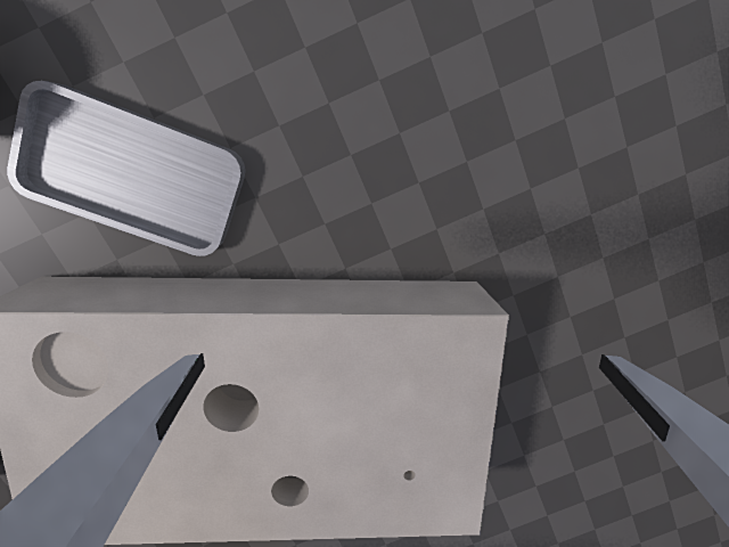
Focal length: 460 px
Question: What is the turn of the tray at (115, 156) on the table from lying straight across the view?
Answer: Approx. 22 deg.

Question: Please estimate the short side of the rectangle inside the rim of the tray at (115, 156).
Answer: Approx. 4.4 cm.

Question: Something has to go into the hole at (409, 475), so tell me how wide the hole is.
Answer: Approx. 0.6 cm.

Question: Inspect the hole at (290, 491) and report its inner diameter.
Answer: Approx. 1.7 cm.

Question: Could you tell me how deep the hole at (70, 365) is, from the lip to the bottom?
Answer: Approx. 0.5 cm.

